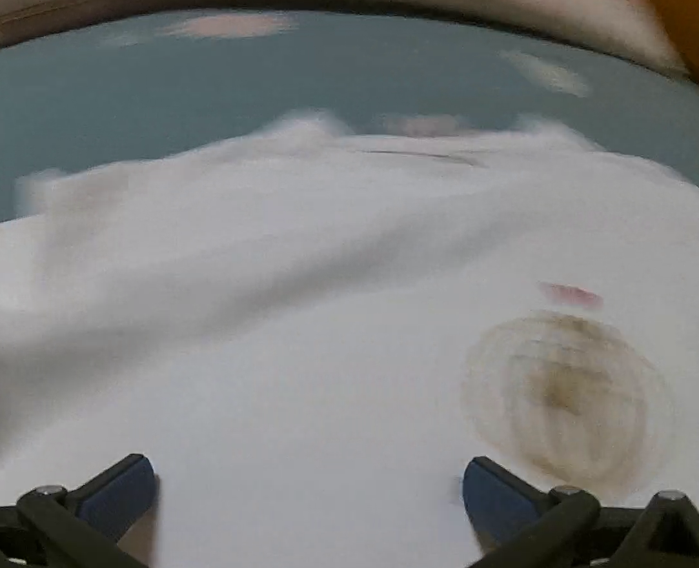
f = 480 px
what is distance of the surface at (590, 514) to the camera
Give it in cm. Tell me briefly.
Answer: The surface at (590, 514) sits 8.1 centimeters from the camera.
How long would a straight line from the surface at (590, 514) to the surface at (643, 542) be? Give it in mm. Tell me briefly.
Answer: The estimated distance from the surface at (643, 542) to the surface at (590, 514) is 16 millimeters.
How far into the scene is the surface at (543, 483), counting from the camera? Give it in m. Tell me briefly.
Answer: Seen from the camera, the surface at (543, 483) lies at a depth of 0.141 meters.
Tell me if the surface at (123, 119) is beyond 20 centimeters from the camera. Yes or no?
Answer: yes
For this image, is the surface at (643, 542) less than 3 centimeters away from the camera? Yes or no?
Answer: no
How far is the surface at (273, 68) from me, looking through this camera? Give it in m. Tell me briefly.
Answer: From where the picture was taken, the surface at (273, 68) is about 0.409 meters away.
